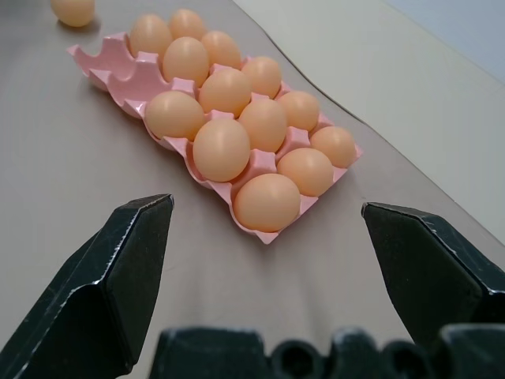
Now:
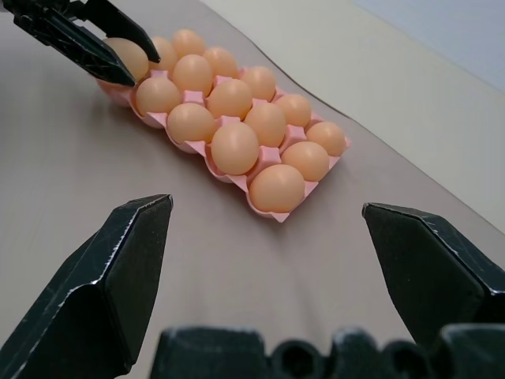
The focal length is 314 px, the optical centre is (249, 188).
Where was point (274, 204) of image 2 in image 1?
[262, 221]
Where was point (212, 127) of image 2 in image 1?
[199, 122]
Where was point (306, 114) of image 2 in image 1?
[313, 116]
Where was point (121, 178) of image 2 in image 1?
[88, 173]
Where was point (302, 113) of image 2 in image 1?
[308, 114]
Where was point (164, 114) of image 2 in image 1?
[144, 103]
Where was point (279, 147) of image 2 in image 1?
[276, 152]
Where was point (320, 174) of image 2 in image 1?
[321, 188]
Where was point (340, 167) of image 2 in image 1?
[346, 180]
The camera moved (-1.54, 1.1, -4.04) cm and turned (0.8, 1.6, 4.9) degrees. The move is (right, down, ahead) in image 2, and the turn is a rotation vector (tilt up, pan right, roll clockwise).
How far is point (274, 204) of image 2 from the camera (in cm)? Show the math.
In image 1: (262, 221)
Lens distortion: small
With the camera's turn undone = (262, 221) rotated by (-0.8, -1.6, -4.9) degrees = (256, 225)
Parallax in y = 225 − 204 = 21 px
Pixels from centre = 225 − 188 = 37 px
Depth = (focal length × move down − pixels from centre × move ahead) ÷ parallax = (314 × 1.1 − 37 × (-4.04)) ÷ 21 = (345.4 − (-149.48)) ÷ 21 = 494.88 ÷ 21 = 23.6 cm
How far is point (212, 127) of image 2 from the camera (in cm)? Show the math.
In image 1: (199, 122)
Lens distortion: small
With the camera's turn undone = (199, 122) rotated by (-0.8, -1.6, -4.9) degrees = (185, 131)
Parallax in x = 185 − 212 = -27 px
Pixels from centre = 185 − 249 = -64 px
Depth = (focal length × move right − pixels from centre × move ahead) ÷ parallax = (314 × (-1.54) − (-64) × (-4.04)) ÷ (-27) = (-483.56 − 258.56) ÷ (-27) = -742.12 ÷ (-27) = 27.5 cm
